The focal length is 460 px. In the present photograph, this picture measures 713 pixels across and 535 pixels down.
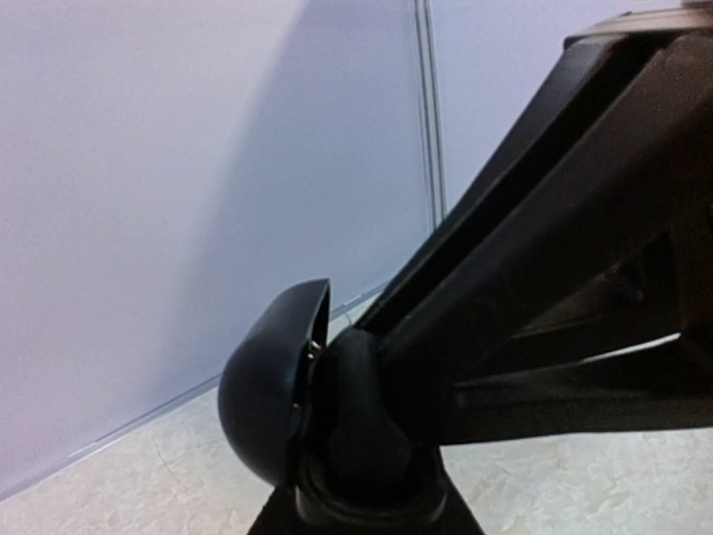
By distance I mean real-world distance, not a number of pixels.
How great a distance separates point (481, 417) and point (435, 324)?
0.065 ft

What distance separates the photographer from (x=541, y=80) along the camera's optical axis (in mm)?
747

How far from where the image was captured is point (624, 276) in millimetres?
88

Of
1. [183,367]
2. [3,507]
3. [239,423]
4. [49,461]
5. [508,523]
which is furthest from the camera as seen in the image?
[183,367]

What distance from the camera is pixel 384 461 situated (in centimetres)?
6.4

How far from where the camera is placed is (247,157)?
2.077 feet

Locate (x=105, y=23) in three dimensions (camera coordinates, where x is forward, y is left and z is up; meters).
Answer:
(0.437, 0.299, 0.285)

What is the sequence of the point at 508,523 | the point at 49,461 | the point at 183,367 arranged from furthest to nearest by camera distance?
the point at 183,367 → the point at 49,461 → the point at 508,523

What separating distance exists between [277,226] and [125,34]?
0.358m

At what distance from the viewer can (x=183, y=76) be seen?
1.749 ft

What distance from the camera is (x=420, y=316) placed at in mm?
67

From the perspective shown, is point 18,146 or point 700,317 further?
point 18,146

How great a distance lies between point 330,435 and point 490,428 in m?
0.026

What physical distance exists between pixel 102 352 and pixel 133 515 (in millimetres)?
213

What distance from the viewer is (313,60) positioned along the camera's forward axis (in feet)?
2.255

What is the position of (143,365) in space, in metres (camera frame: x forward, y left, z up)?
(0.563, 0.284, -0.132)

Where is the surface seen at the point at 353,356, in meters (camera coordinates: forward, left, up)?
(0.073, 0.001, -0.014)

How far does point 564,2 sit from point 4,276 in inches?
36.39

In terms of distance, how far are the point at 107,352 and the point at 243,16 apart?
492 mm

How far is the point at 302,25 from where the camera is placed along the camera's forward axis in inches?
25.78

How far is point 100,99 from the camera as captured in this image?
0.460m

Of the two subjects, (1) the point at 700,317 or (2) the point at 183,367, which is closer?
(1) the point at 700,317

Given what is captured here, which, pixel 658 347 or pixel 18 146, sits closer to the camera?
pixel 658 347
